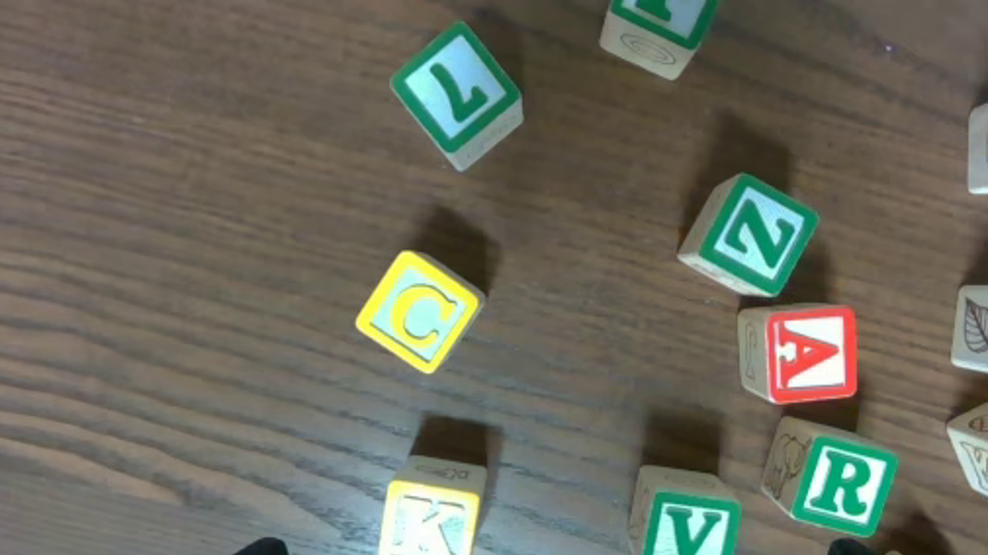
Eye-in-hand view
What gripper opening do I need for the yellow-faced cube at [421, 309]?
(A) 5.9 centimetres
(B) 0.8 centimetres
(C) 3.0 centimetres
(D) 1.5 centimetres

C

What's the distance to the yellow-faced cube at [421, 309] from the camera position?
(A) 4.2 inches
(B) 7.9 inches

B

